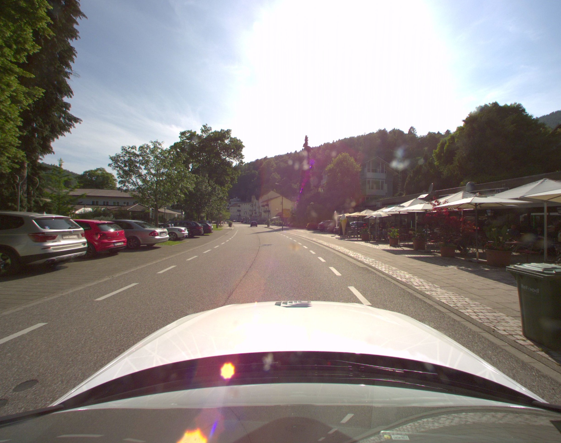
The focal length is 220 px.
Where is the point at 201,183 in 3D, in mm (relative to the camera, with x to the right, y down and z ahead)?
(-8800, -4199, 25111)

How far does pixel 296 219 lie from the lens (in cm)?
5135

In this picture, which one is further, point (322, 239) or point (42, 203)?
point (42, 203)

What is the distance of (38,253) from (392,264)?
10.2 metres

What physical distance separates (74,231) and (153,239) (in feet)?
14.2

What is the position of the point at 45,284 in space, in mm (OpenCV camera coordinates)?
(-5497, 1455, 5486)

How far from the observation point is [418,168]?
124 ft

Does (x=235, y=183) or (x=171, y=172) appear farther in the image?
(x=235, y=183)

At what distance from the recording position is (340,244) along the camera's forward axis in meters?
13.3

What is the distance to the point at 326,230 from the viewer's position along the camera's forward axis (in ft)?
97.7

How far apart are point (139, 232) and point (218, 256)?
485 centimetres

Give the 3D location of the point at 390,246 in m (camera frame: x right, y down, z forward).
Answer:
(6.32, 1.40, 12.46)

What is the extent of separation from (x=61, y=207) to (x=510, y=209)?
128 ft

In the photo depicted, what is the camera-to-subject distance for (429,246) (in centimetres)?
1220

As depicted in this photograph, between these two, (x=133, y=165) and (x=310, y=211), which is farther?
(x=310, y=211)

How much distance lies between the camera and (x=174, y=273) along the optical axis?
646 cm

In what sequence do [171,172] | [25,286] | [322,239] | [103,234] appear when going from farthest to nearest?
[322,239], [171,172], [103,234], [25,286]

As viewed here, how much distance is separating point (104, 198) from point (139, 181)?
69924 mm

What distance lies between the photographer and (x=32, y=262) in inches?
242

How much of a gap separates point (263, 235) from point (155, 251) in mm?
12693

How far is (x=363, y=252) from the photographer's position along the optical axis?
10.0 meters

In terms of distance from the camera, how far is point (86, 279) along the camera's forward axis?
6.03 m

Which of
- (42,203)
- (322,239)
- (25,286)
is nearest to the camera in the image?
(25,286)
